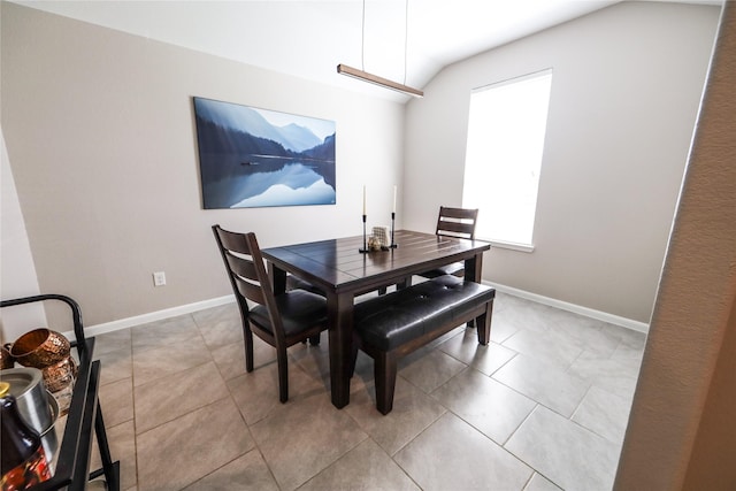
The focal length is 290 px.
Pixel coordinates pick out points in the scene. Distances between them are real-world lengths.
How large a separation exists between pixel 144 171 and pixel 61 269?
880 mm

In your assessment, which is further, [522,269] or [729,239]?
[522,269]

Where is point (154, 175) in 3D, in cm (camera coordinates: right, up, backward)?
(-169, 55, -232)

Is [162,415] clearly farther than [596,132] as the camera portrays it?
No

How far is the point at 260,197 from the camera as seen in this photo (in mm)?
2838

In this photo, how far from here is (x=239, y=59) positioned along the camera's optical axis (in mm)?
2539

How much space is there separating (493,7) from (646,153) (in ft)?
5.38

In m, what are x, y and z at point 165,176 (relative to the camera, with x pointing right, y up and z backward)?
(-1.64, 0.56, -2.37)

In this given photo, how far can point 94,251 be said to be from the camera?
2170mm

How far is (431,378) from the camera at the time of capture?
1.79 meters

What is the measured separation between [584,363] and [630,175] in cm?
152

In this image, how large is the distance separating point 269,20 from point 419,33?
4.40 feet

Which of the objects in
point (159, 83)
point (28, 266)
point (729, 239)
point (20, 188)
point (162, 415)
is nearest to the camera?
point (729, 239)

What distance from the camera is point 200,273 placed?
2.67m

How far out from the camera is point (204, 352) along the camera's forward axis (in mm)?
2051

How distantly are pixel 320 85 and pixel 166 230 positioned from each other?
2053 millimetres

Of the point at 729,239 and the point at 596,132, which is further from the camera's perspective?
the point at 596,132

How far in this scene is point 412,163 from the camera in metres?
3.95

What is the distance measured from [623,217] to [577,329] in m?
0.98

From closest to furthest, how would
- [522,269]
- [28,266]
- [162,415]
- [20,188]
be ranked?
1. [28,266]
2. [162,415]
3. [20,188]
4. [522,269]

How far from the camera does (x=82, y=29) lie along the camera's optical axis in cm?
193

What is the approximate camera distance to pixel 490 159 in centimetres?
327

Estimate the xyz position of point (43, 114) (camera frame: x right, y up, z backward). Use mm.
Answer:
(-2091, 844, -1892)
